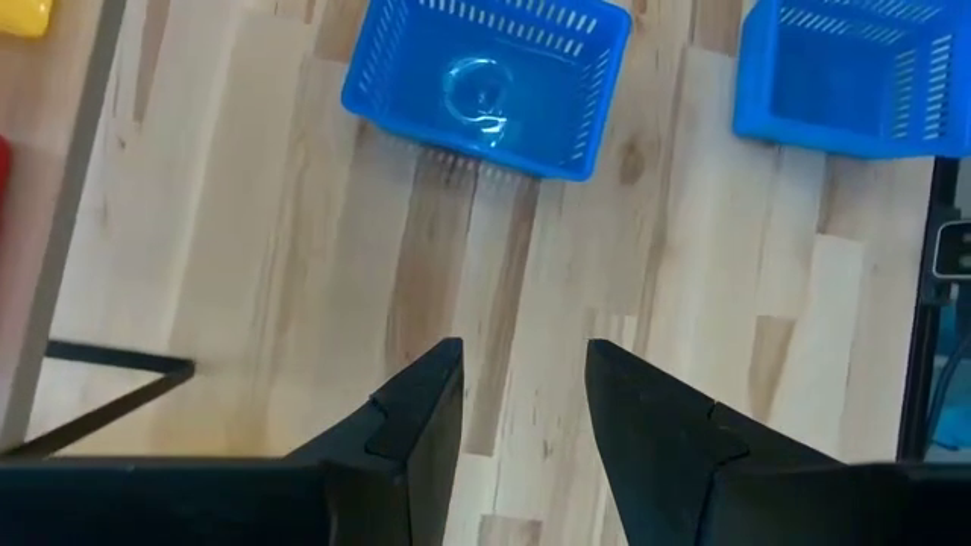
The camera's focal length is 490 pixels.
The blue basket at (483, 75) doesn't move. Which way, right or left, does the yellow basket at (28, 29) need to travel in the image to reach it?
right
Camera-relative depth: does the blue basket at (483, 75) move closer or farther to get to the yellow basket at (28, 29)?
closer
